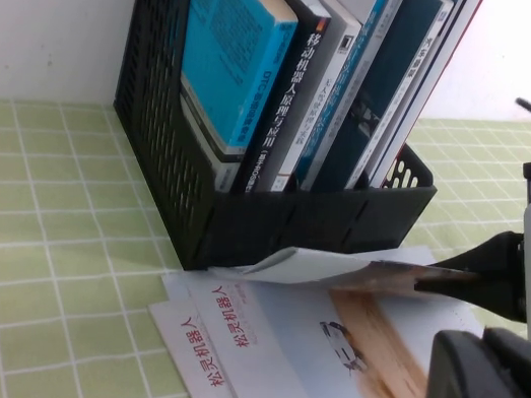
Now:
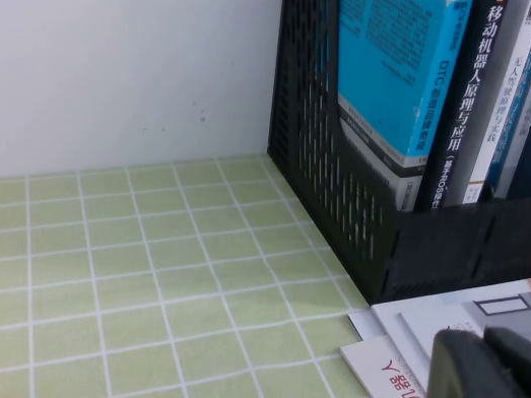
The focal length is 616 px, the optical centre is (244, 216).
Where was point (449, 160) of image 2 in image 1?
[263, 154]
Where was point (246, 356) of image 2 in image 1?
[60, 305]
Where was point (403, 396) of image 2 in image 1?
[194, 348]
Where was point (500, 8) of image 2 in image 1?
[318, 36]
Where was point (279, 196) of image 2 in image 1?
[118, 152]
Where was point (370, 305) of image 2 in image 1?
[183, 267]
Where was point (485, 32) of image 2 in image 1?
[304, 54]
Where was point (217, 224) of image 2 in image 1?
[51, 173]
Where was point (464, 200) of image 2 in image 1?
[272, 188]
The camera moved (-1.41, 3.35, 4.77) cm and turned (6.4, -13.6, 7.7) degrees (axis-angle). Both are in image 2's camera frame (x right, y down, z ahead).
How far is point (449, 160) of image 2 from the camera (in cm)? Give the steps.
In image 1: (263, 154)
Lens distortion: small
With the camera's turn undone = (263, 154) rotated by (-6.4, 13.6, -7.7) degrees = (408, 210)
Disparity in y = 210 − 160 = 50 px
Pixels from centre = 210 − 216 = -6 px
Depth = (focal length × move down − pixels from centre × move ahead) / disparity = (616 × 3.35 − (-6) × 4.77) / 50 = (2063.6 − (-28.62)) / 50 = 2092.22 / 50 = 41.8 cm
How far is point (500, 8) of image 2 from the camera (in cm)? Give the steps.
In image 1: (318, 36)
Lens distortion: small
With the camera's turn undone = (318, 36) rotated by (-6.4, 13.6, -7.7) degrees = (447, 83)
Disparity in y = 83 − 8 = 75 px
Pixels from centre = 83 − 216 = -133 px
Depth = (focal length × move down − pixels from centre × move ahead) / disparity = (616 × 3.35 − (-133) × 4.77) / 75 = (2063.6 − (-634.41)) / 75 = 2698.01 / 75 = 36.0 cm
